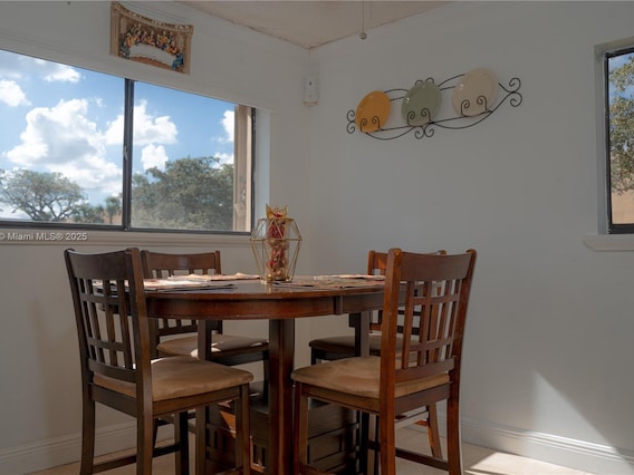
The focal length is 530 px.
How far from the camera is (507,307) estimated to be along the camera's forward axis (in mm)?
2840

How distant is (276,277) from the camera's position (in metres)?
2.11

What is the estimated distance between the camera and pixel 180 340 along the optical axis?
8.24 feet

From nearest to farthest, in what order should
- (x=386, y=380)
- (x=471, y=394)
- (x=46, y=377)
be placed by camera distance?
(x=386, y=380) < (x=46, y=377) < (x=471, y=394)

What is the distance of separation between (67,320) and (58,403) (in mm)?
394

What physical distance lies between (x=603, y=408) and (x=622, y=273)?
64 centimetres

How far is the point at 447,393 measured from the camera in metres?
1.91

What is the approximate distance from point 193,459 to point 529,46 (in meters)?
2.72

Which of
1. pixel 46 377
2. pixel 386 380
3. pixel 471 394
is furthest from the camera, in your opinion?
pixel 471 394

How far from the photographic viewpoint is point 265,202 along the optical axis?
3.58 meters

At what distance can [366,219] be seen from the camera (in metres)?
3.49

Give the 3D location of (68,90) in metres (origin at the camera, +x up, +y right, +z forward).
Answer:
(0.75, -1.27, 2.66)

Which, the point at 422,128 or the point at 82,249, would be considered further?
the point at 422,128

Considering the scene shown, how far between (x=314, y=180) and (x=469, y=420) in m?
1.89

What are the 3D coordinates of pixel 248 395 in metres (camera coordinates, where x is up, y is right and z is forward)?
(-0.55, -0.24, 1.83)

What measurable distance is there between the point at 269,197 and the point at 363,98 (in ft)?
2.98

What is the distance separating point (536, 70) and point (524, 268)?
3.36 ft

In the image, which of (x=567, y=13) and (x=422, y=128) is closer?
(x=567, y=13)

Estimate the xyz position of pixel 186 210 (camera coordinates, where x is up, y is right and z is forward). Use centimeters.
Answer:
(17, -80, 322)

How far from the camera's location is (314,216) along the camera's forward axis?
12.5 feet

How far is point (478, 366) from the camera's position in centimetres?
292

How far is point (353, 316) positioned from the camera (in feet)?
7.52
